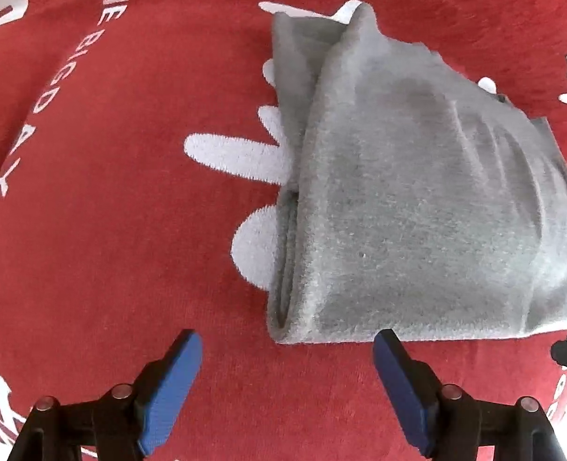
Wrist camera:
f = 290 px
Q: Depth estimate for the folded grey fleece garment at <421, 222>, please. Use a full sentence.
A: The image puts the folded grey fleece garment at <421, 222> at a depth of 6.9 in.
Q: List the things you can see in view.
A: A folded grey cloth item, a red fabric with white patterns and letters, and your gripper's fingers.
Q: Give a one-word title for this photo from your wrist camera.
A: Folding
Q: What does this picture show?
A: Your two black and blue gripper fingers are near the edge of a folded grey cloth item lying on a red fabric with white shapes and lettering.
